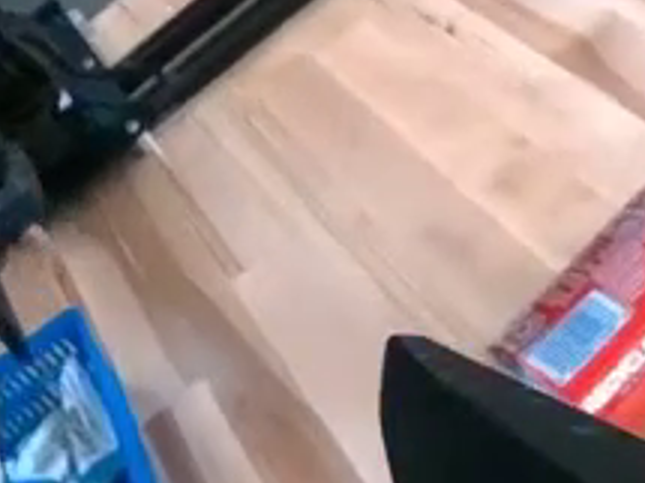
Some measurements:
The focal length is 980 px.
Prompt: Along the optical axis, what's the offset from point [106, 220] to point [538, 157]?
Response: -4.7 in

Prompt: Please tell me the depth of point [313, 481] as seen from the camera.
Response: 19.5 in

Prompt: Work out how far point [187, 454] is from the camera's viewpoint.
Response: 21.0 in

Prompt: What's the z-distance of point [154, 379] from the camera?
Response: 22.6 in

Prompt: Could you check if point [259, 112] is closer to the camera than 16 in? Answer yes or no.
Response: no

